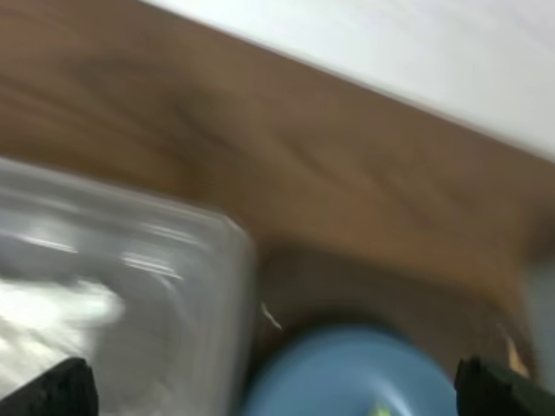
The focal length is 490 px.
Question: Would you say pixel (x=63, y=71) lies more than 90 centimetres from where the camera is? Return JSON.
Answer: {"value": false}

